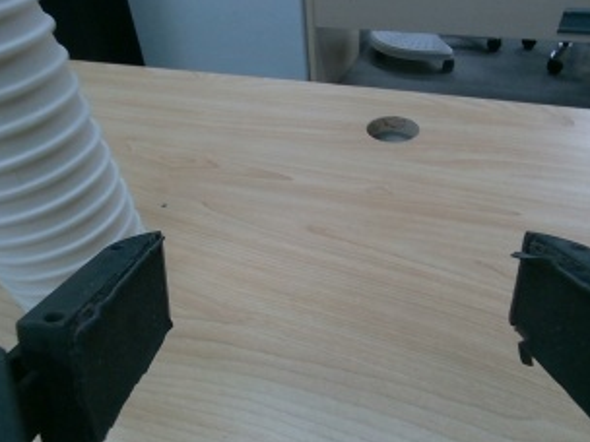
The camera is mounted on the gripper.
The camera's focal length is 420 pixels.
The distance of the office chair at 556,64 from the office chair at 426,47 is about 53.3 cm.
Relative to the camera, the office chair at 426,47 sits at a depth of 184.9 cm.
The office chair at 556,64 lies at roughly 173.5 cm from the camera.
